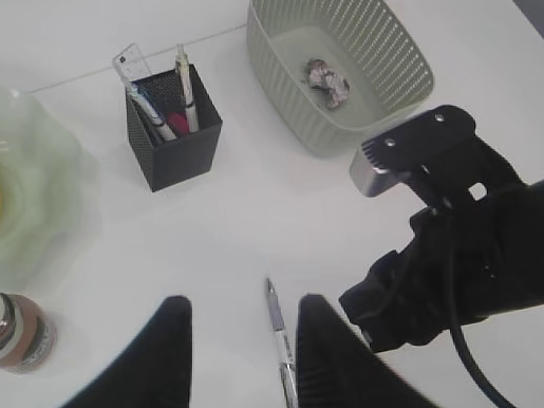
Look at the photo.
### Whether the ruler at (132, 77) is to the gripper's right.
No

### How much approach distance remains between the fingertips and the pen at (280, 356)? (in m)
0.328 m

### If the gripper were to line up with the pen at (280, 356), would it shift left or right?
Right

### Suppose you drive the end effector forward by 0.3 m. Would you still come up short of the ruler at (132, 77)?
Yes

